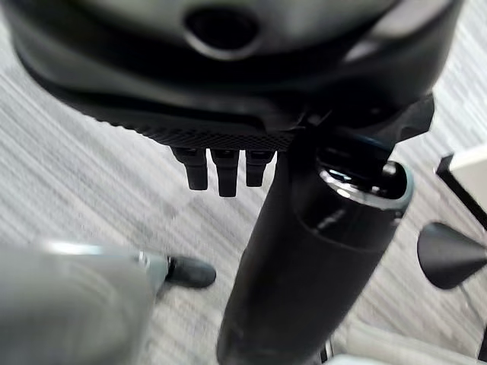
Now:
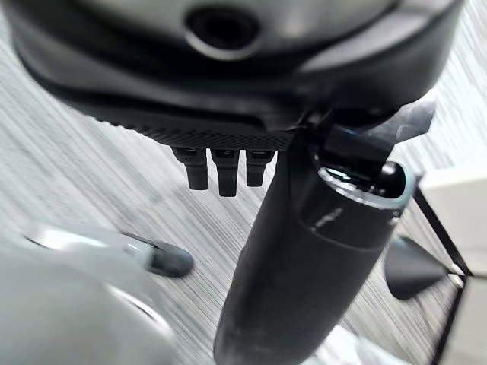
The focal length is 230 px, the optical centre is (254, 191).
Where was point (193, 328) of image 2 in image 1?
hidden
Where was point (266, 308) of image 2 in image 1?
on the gripper
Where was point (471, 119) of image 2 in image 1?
out of view
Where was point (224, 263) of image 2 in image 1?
hidden
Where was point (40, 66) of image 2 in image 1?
on the gripper
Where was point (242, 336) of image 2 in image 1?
on the gripper
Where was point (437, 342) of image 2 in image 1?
out of view
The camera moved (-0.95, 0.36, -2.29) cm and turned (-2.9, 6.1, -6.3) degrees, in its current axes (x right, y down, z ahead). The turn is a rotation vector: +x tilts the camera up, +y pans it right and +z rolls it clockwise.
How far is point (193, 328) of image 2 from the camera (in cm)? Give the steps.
Same point in image 1: hidden, so can't triangulate
Estimated depth: about 53.4 cm
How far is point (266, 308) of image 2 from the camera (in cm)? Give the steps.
Same point in image 1: it moves with the camera, so can't triangulate
Estimated depth: about 8.8 cm
